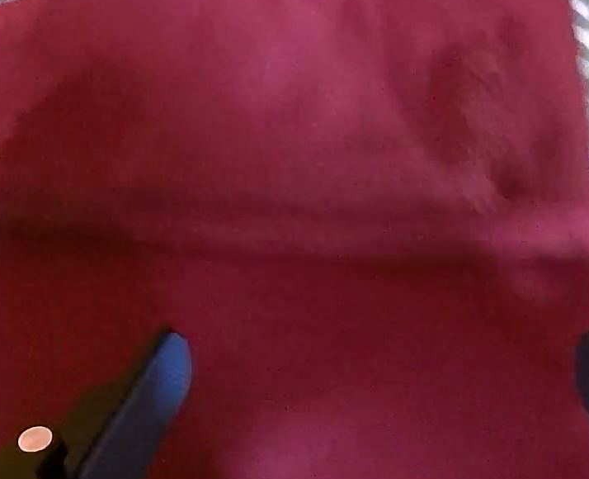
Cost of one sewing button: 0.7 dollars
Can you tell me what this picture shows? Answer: It is a close-up of dark red fabric with a long crease running across it, with parts of a gripper showing at the lower left and right edges.
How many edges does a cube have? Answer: A cube has 12 edges.
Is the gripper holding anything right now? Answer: Nothing visible between its fingers
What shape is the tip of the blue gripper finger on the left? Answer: The tip of the blue finger is rounded.
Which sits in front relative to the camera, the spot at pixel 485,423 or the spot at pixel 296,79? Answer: The spot at pixel 485,423
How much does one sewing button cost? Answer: One sewing button costs 0.7 dollars.
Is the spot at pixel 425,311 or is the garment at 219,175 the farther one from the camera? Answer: The garment at 219,175
